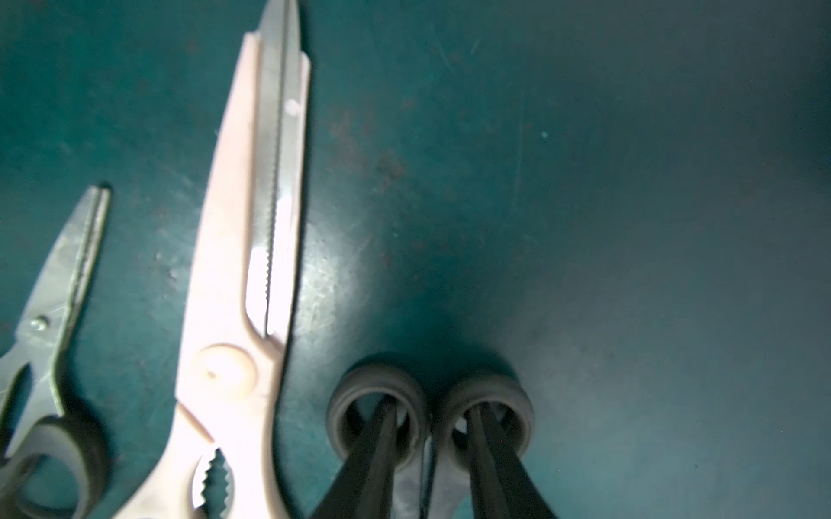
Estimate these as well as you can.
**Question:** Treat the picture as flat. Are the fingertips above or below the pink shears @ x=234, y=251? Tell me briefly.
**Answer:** The fingertips appear below the pink shears @ x=234, y=251 in the picture.

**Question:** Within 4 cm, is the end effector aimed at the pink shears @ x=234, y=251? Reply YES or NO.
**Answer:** NO.

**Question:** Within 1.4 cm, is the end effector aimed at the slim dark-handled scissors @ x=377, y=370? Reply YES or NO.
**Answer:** NO.

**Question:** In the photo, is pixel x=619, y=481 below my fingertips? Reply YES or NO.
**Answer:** YES.

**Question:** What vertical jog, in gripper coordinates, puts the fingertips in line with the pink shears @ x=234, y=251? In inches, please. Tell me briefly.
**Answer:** It's 2.1 in up in the gripper's frame.

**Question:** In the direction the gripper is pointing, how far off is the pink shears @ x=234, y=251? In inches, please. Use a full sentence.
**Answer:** For the fingertips to be even with the pink shears @ x=234, y=251, the arm must advance 0.3 in.

